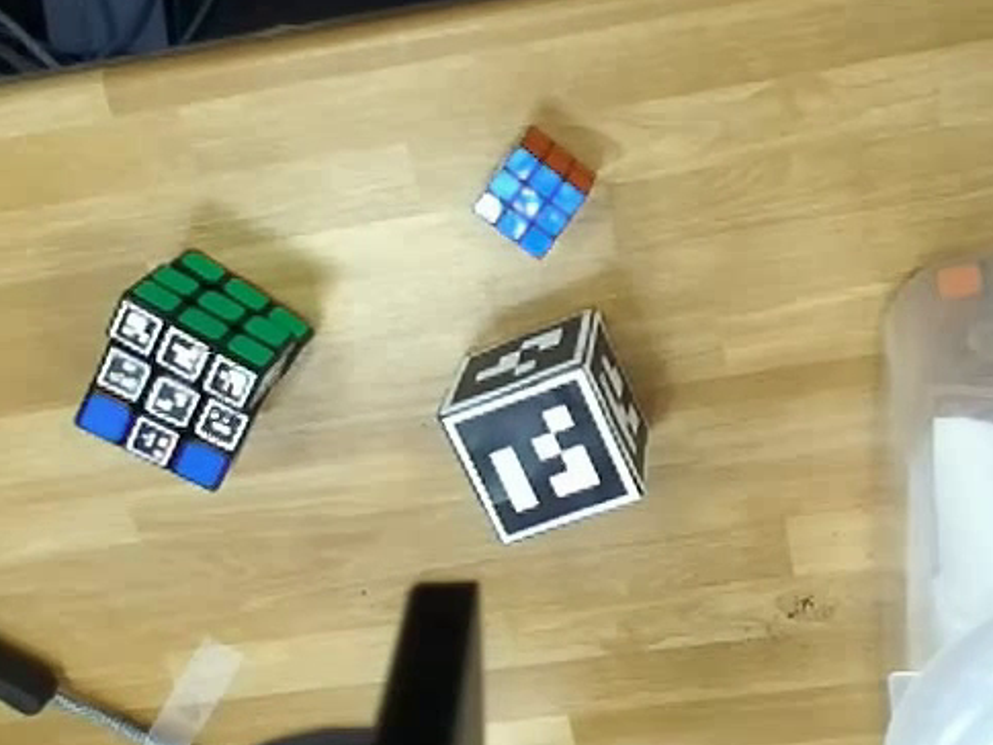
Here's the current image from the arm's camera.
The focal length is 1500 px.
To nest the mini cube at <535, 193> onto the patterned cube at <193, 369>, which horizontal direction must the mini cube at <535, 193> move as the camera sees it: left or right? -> left
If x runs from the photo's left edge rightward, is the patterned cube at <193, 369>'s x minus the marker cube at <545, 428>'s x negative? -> yes
